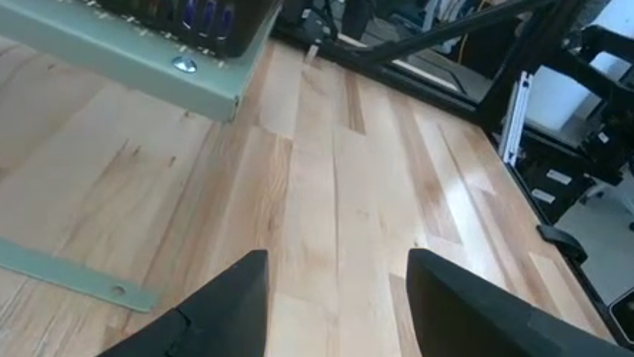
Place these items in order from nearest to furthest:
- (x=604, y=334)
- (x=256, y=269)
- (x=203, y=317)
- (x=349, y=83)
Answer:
(x=203, y=317), (x=256, y=269), (x=604, y=334), (x=349, y=83)

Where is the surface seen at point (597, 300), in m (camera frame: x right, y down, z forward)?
(0.277, 0.121, 0.460)

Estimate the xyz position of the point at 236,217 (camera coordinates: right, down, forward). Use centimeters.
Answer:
(-5.9, 2.9, 33.6)

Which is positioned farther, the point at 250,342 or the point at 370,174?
the point at 370,174

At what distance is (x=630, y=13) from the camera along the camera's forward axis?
4462mm

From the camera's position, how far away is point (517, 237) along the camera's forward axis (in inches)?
20.05

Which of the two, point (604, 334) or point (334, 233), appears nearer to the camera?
point (334, 233)

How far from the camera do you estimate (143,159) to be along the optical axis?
13.45 inches

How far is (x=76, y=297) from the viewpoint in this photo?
0.757 ft

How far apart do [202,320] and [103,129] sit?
1.056ft

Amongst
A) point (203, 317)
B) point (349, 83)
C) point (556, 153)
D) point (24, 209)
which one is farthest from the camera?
point (556, 153)

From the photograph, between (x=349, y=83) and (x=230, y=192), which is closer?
(x=230, y=192)

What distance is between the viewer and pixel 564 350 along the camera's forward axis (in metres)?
0.061

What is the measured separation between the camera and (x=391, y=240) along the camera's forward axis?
15.76 inches

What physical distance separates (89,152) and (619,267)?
3.206 metres

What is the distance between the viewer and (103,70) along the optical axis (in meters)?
0.163

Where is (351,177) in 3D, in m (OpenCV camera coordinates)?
(0.034, -0.001, 0.459)

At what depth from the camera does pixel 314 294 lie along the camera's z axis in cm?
30.9

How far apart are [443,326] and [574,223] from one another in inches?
135.50

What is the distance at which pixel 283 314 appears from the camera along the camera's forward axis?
282 millimetres

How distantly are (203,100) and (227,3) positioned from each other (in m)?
0.038

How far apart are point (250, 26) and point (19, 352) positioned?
17.4cm

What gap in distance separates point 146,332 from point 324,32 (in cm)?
70.9
